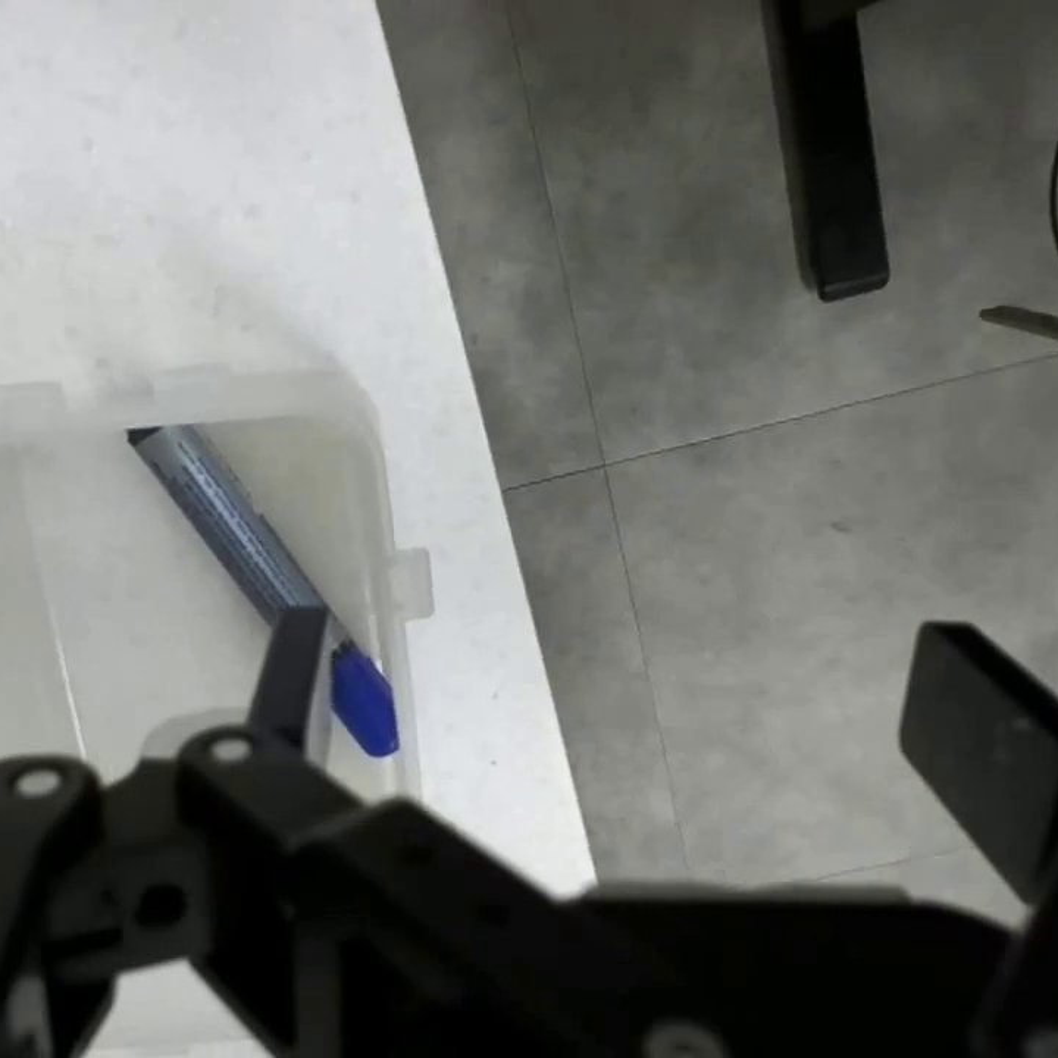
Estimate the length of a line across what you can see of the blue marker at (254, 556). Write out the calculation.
Actual span: about 12.0 cm
Edge pixels: (158, 428), (398, 746)
Span in pixels = sqrt((398 - 158)^2 + (746 - 428)^2) = 398 px
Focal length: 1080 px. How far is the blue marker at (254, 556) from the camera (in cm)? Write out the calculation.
Distance = focal length * actual span / span in pixels = 1080 * 12.0 / 398 = 32.6 cm
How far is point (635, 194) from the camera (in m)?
1.139
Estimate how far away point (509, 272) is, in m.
1.164
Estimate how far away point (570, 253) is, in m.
1.157
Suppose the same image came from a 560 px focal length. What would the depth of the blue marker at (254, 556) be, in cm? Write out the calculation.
Distance = focal length * actual span / span in pixels = 560 * 12.0 / 398 = 16.9 cm
